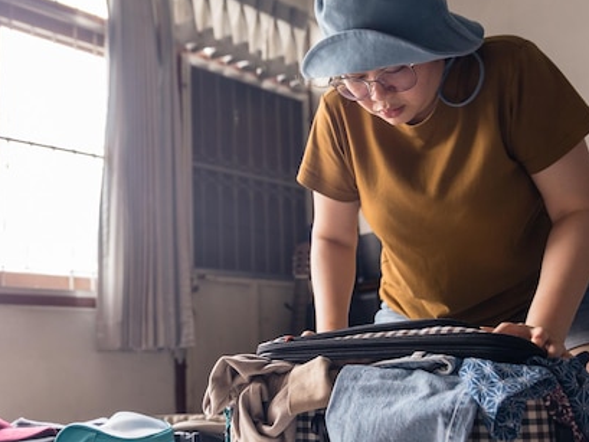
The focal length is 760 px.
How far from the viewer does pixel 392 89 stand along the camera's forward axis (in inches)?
48.0

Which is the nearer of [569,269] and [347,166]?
[569,269]

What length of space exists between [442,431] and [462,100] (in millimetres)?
577

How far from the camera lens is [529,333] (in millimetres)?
1017

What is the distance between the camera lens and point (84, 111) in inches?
147

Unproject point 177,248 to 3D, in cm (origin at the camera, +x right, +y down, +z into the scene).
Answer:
(-58, 14, 374)

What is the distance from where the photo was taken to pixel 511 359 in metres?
0.95

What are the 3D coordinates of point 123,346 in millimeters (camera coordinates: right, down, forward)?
(-792, 580, 3465)

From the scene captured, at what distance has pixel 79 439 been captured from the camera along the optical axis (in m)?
1.18

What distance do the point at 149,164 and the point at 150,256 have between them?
0.45m

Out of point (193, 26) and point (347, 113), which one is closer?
point (347, 113)

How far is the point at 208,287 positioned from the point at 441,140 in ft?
9.45

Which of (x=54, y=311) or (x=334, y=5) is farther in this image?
(x=54, y=311)

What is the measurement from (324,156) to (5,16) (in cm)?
260

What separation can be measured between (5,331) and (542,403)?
2772 mm

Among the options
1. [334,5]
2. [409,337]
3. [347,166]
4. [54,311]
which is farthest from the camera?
[54,311]

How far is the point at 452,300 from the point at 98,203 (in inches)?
99.8

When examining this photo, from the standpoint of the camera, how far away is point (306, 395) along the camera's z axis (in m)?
1.00

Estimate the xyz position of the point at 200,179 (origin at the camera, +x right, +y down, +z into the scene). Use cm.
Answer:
(-50, -22, 405)

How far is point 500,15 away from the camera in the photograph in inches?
152

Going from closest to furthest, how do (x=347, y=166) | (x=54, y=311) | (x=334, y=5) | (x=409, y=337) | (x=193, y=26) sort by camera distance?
1. (x=409, y=337)
2. (x=334, y=5)
3. (x=347, y=166)
4. (x=54, y=311)
5. (x=193, y=26)

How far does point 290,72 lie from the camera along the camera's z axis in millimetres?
4590

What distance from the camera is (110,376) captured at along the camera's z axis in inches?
139
